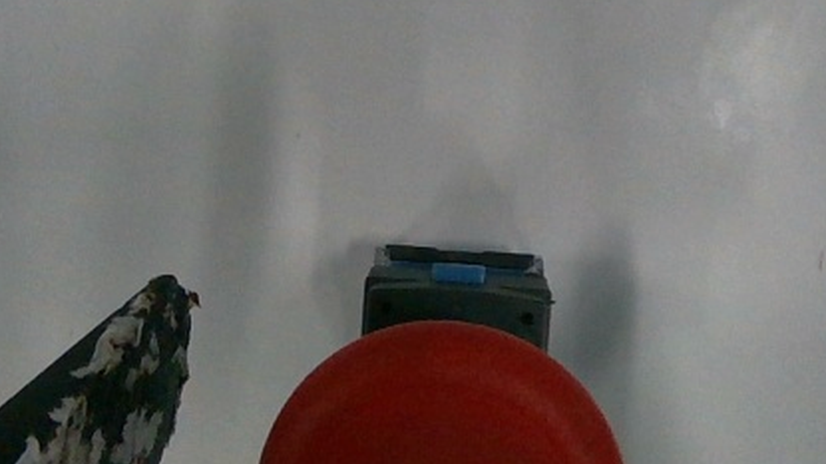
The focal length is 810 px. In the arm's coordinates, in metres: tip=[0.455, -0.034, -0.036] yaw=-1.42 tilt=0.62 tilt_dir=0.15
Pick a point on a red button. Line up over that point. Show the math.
Red button: at (440, 463)
Spot straight below the gripper: (513, 279)
Offset right in the image ≈ -0.010 m
Offset up in the image ≈ -0.015 m
Image right, in the arm's axes = (cos(yaw), sin(yaw)) = (cos(-1.42), sin(-1.42)) = (0.150, -0.989)
Image up, in the arm's axes = (-sin(yaw), cos(yaw)) = (0.989, 0.150)
Move = offset right × image right + offset up × image up = -0.010 × (0.150, -0.989) + (-0.015) × (0.989, 0.150) = (-0.016, 0.008) m
New position = tip + move = (0.455, -0.034) + (-0.016, 0.008) = (0.439, -0.026) m
Distance to move = √((-0.016)² + 0.008²) = 0.018 m
Lined up before the move (within 0.02 m)? 0.018 < 0.02, so yes
